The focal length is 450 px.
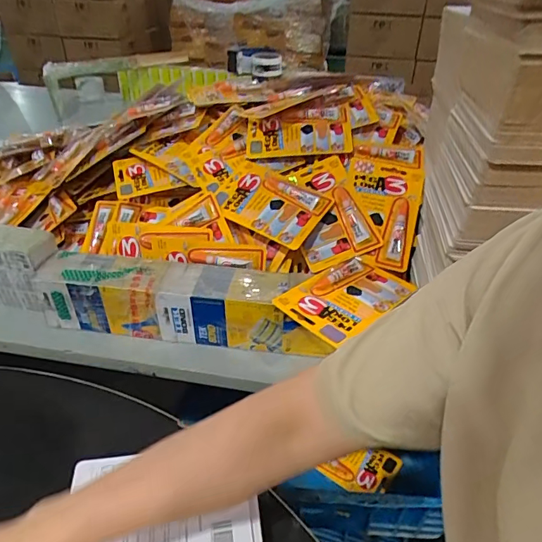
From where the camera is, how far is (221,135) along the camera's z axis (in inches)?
32.13

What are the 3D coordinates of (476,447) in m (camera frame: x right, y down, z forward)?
(0.121, 0.104, 0.268)

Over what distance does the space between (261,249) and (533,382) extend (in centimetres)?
45.4

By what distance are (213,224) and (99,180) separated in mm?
314

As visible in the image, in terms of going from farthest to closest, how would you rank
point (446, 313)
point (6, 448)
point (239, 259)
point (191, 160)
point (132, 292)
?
1. point (191, 160)
2. point (239, 259)
3. point (132, 292)
4. point (6, 448)
5. point (446, 313)

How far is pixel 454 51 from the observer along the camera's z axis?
0.568m

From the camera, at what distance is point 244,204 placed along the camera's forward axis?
688 mm

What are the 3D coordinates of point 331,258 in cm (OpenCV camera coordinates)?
(8.7, -1.9, 65.3)

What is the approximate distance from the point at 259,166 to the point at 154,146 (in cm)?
21.8

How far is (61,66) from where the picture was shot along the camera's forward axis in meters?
1.590

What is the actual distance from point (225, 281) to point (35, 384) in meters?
0.275

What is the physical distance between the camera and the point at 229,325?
607 millimetres

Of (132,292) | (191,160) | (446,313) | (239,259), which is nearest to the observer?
(446,313)

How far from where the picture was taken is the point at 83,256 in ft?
2.098

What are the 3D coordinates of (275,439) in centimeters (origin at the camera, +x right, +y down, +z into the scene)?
(0.3, 12.7, 34.3)

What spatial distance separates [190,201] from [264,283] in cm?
20.9

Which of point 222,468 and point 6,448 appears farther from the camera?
point 6,448

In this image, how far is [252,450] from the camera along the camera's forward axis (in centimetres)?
34.2

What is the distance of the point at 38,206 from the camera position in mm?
845

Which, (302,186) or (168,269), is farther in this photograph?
(302,186)

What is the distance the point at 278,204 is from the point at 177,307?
0.216 m

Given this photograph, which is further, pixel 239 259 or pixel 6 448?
pixel 239 259

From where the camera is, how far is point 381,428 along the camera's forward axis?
0.976 feet
